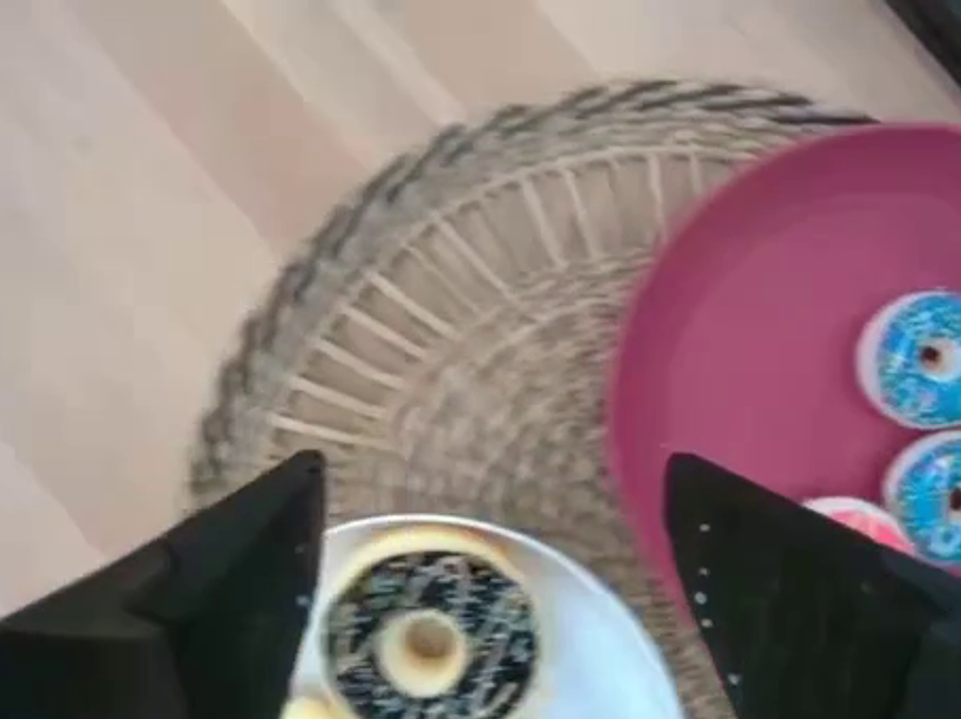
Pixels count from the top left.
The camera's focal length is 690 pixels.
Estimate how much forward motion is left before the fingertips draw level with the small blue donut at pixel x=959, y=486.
It's 117 mm.
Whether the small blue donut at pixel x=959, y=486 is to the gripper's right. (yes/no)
Yes.
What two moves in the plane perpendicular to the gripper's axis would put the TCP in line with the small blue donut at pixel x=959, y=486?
You'd move 175 mm to the right and 64 mm down.
